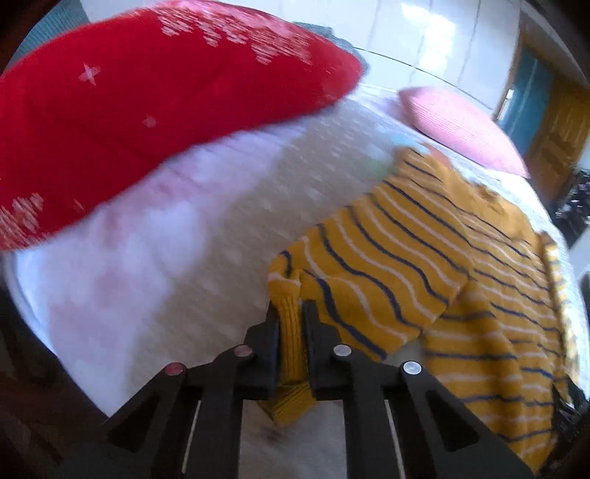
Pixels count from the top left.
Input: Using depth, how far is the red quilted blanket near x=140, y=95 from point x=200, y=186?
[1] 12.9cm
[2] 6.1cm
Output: 1
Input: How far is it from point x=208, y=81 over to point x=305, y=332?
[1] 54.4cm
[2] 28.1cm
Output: 2
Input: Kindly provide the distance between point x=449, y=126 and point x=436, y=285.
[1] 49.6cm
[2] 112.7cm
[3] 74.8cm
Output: 1
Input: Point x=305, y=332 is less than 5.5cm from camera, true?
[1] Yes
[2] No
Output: 2
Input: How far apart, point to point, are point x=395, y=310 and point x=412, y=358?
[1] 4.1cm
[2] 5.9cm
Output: 1
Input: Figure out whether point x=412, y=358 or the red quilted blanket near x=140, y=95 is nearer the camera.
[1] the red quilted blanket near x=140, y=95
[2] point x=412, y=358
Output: 2
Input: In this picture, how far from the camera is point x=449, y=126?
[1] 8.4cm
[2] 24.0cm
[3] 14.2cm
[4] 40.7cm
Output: 4
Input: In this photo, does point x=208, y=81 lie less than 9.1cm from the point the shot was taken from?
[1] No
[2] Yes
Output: 1
